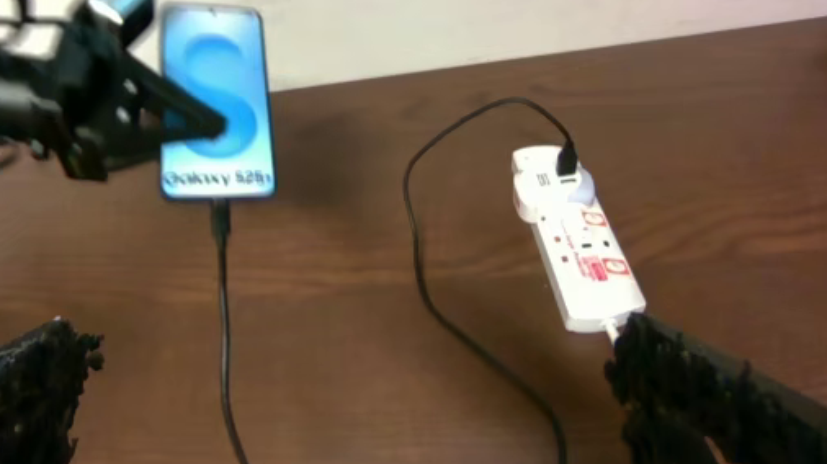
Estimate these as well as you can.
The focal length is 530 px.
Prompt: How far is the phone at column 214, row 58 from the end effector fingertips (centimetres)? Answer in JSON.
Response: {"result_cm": 31.3}

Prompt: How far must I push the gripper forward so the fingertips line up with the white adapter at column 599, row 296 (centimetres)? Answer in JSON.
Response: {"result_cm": 28.0}

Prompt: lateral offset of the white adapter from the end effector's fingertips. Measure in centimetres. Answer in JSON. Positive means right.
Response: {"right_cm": 21.0}

